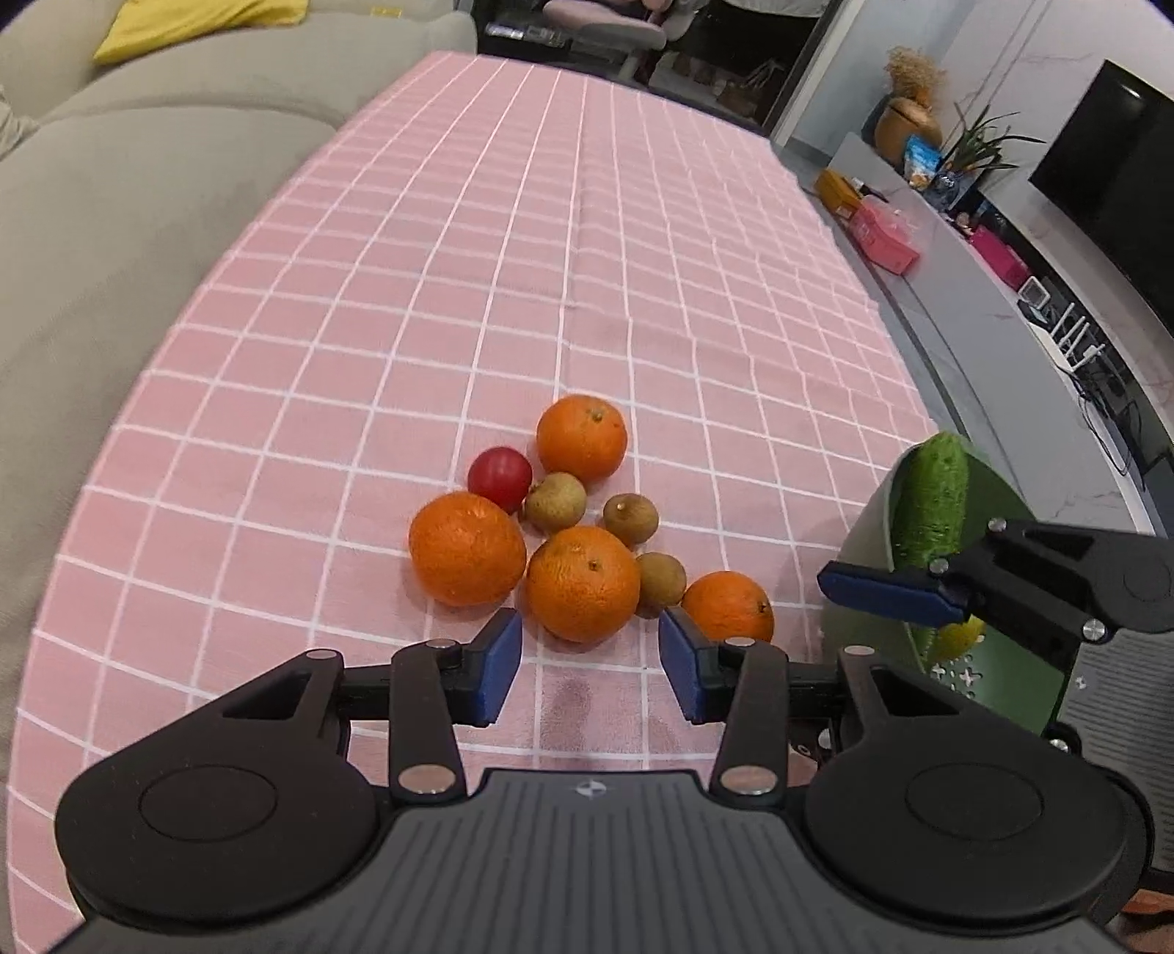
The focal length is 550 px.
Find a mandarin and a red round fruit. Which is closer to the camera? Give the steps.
Mandarin: at (467, 551), depth ≈ 19.3 cm
Red round fruit: at (499, 475), depth ≈ 23.5 cm
Comparison: 19.3 < 23.5
Closer: mandarin
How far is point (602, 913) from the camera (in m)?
0.039
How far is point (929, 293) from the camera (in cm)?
165.0
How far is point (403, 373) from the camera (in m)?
0.277
